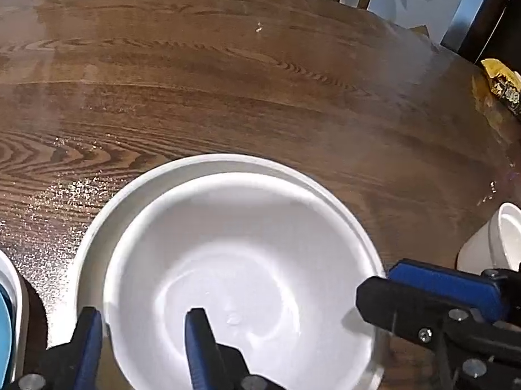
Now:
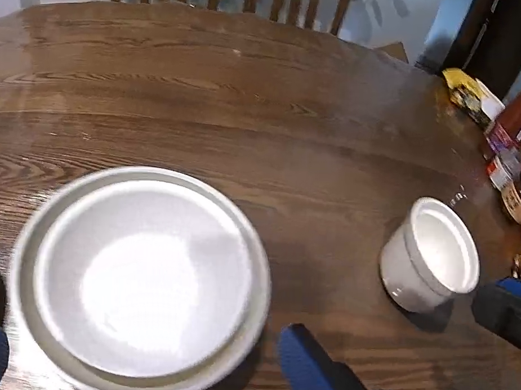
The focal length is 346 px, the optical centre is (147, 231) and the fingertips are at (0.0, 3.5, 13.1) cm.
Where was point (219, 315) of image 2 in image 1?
[336, 348]
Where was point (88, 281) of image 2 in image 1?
[164, 298]
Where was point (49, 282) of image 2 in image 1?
[119, 300]
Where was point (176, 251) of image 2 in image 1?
[276, 261]
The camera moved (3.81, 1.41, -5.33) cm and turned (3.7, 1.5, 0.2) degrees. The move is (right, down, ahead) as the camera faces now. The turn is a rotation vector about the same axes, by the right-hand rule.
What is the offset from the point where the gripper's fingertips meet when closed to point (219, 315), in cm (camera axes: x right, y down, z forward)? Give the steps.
In image 1: (336, 348)
Lens distortion: too large to triangulate
Estimated depth ≈ 18.0 cm
Right of the camera ≈ 3.9 cm
Down from the camera ≈ 4.5 cm
From the fingertips = (right, down, depth) - fingertips = (3.9, 4.5, 18.0) - (0.0, 3.5, 13.1) = (3.9, 1.0, 4.9) cm
Would the fingertips close on that exact spot? no
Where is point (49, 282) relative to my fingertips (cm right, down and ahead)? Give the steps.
In image 1: (119, 300)
Lens distortion: small
Without the rotation = (119, 300) rotated by (-3.7, -1.5, -0.2) degrees = (110, 324)
Shift in x = 110 - 49 = 61 px
Pixels from centre = 110 - 147 = -37 px
Depth = (focal length × move right - pixels from centre × move ahead) / shift = (346 × 3.81 - (-37) × (-5.33)) / 61 = (1318.26 - 197.21) / 61 = 1121.05 / 61 = 18.4 cm
Right of the camera ≈ -5.4 cm
Down from the camera ≈ 2.8 cm
From the fingertips = (right, down, depth) - fingertips = (-5.4, 2.8, 18.4) - (0.0, 3.5, 13.1) = (-5.4, -0.7, 5.3) cm
Would the fingertips close on that exact spot? no
